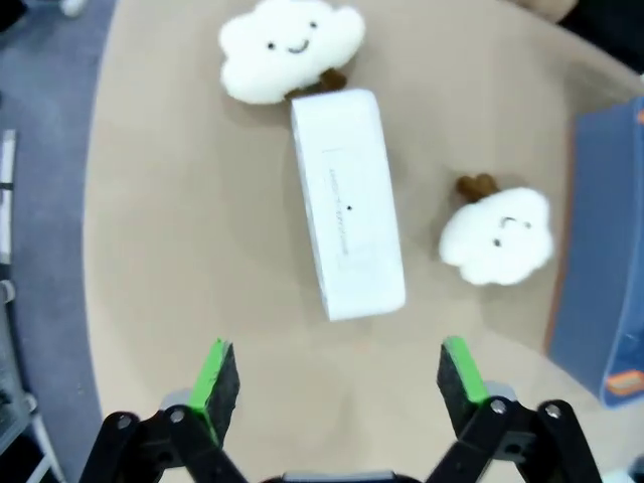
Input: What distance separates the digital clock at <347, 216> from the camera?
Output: 19.8 centimeters
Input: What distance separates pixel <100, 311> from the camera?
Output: 25.3 centimeters
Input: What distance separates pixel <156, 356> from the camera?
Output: 26.4 centimeters
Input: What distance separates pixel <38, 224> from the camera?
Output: 93.7 centimeters
